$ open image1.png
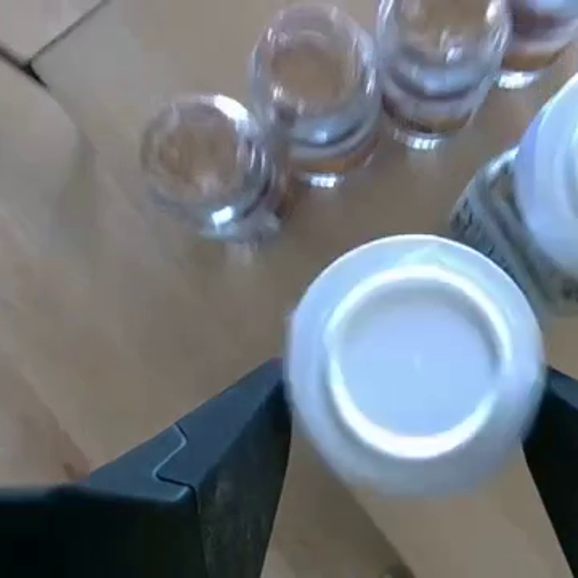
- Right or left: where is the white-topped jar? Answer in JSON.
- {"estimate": "right"}
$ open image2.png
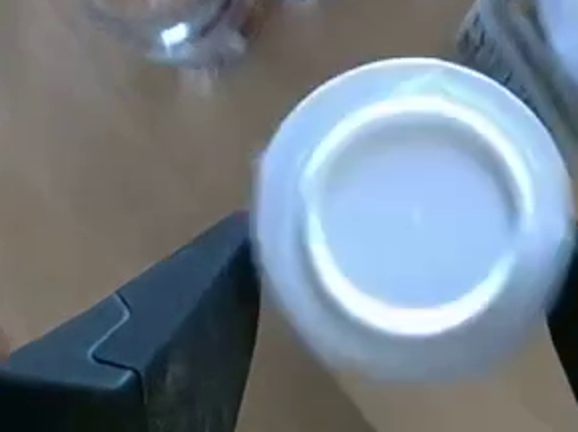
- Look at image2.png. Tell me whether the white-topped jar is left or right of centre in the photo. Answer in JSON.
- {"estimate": "right"}
